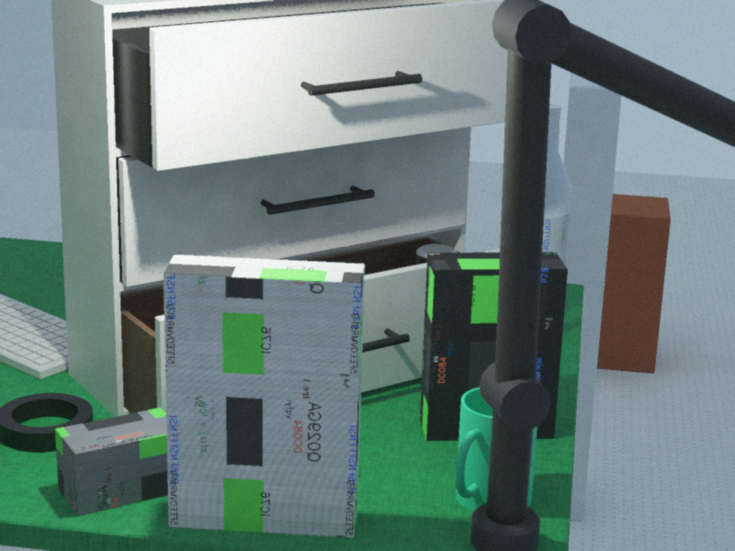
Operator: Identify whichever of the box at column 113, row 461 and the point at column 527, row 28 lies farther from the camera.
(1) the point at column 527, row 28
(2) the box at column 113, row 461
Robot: (2) the box at column 113, row 461
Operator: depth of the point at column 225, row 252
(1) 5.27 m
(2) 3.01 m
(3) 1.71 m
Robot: (3) 1.71 m
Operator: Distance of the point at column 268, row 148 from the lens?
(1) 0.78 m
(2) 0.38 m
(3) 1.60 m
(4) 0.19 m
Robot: (3) 1.60 m
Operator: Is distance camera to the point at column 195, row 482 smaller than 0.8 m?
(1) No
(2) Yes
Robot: (1) No
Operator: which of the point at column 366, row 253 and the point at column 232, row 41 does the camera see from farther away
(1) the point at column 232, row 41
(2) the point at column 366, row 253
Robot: (2) the point at column 366, row 253
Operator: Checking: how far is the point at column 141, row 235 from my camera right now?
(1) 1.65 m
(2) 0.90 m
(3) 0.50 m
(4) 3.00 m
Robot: (1) 1.65 m
